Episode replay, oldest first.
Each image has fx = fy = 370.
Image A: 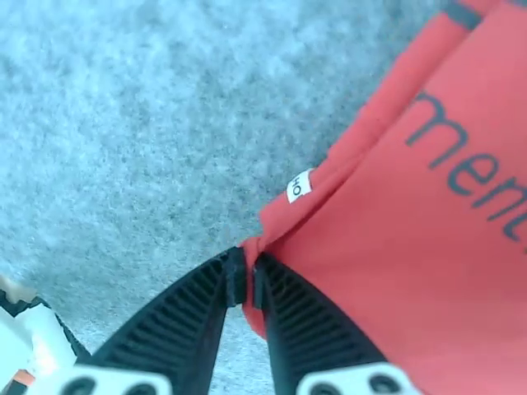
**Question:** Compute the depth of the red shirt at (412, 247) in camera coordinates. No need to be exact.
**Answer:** 5 in.

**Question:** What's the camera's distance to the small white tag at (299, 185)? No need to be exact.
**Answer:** 5 in.

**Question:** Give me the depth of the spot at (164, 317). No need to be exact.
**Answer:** 4 in.

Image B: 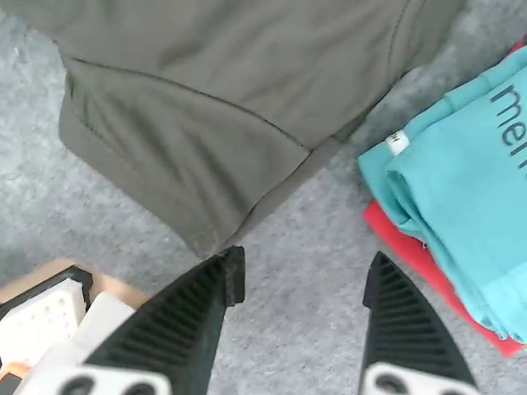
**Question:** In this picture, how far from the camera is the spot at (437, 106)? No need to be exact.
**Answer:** 8 in.

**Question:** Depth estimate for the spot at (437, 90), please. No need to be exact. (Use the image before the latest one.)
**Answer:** 4 in.

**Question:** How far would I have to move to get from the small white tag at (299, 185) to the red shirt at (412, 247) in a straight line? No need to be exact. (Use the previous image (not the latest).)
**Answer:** 2 in.

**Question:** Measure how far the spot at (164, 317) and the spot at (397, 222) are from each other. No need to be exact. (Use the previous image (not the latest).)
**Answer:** 3 in.

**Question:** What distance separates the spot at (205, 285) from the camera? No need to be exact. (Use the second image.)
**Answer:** 4 in.

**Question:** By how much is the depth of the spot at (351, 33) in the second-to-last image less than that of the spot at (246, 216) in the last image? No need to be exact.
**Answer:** 5 in.

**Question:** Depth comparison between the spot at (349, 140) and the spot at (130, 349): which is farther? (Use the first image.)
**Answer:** The spot at (349, 140).

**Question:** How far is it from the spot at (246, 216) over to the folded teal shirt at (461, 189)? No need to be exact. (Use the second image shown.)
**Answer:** 5 in.

